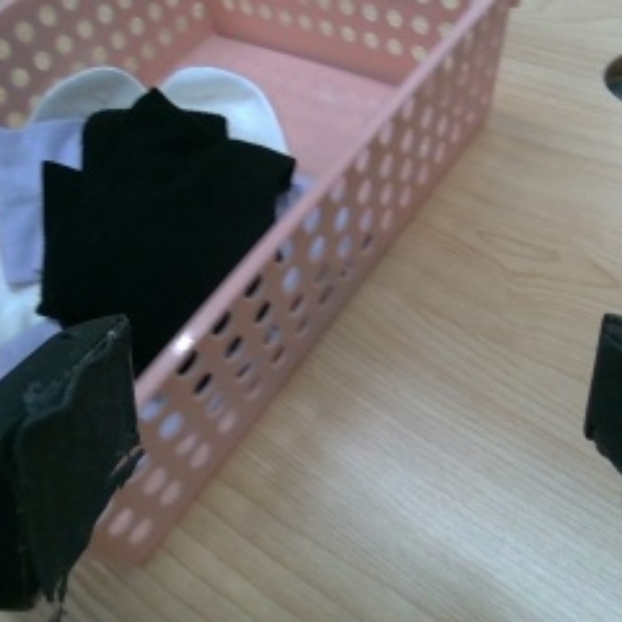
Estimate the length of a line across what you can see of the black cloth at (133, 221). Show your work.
True size ≈ 12.3 cm
Opposite edges: (52, 315), (222, 120)
Apparent size = √((222 − 52)² + (315 − 120)²) = 259 px
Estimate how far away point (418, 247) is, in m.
0.25
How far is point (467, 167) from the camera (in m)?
0.28
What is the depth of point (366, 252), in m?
0.23
